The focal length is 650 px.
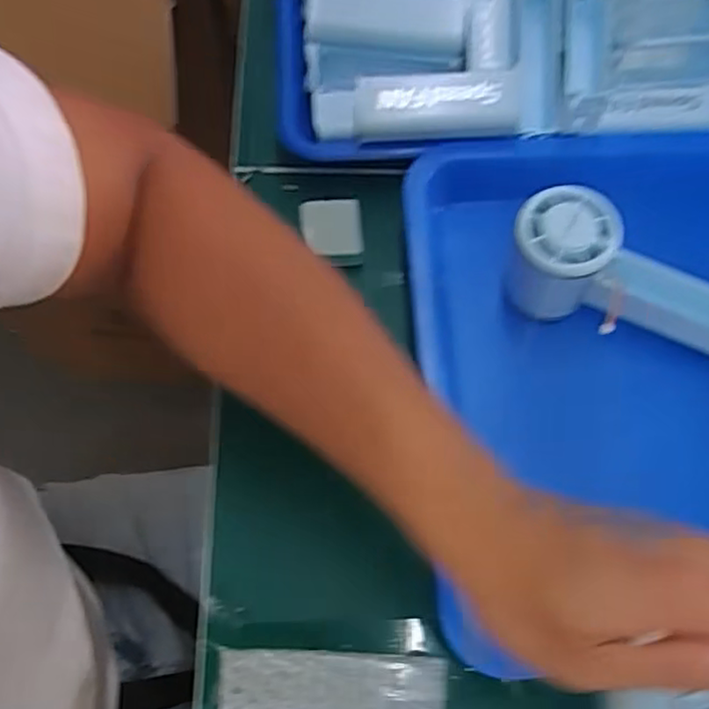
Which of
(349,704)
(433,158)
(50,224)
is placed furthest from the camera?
(433,158)

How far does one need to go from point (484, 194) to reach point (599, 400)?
159 millimetres

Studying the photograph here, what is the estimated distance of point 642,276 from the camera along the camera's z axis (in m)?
0.392

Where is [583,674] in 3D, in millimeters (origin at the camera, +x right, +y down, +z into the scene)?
(83, 115, 206)

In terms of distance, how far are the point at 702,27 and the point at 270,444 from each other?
402 mm

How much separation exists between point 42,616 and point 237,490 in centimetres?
11.9

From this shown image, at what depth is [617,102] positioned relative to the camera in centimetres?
47.7

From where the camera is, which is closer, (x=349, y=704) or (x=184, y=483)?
(x=349, y=704)

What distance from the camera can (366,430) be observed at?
26.9 centimetres

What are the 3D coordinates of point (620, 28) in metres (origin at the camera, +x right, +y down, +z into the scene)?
(0.176, -0.200, 0.462)

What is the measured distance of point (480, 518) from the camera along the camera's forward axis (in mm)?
236

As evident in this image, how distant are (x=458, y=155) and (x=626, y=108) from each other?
0.125 metres

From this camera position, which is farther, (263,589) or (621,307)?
(621,307)

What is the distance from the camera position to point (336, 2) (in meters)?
0.496

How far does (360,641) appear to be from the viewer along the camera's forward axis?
0.342 metres

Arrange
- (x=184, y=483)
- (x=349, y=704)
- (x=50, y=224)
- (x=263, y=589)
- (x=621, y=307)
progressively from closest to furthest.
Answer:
(x=50, y=224) < (x=349, y=704) < (x=263, y=589) < (x=621, y=307) < (x=184, y=483)

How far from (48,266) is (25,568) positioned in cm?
14.7

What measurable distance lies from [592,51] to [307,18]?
0.199 metres

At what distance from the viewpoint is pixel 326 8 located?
0.498 m

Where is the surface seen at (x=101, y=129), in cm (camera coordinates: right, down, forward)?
(-10.3, -8.7, 30.6)

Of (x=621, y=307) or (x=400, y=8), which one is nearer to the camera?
(x=621, y=307)

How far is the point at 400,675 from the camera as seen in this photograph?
33.1 centimetres

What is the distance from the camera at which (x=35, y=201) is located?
254 millimetres
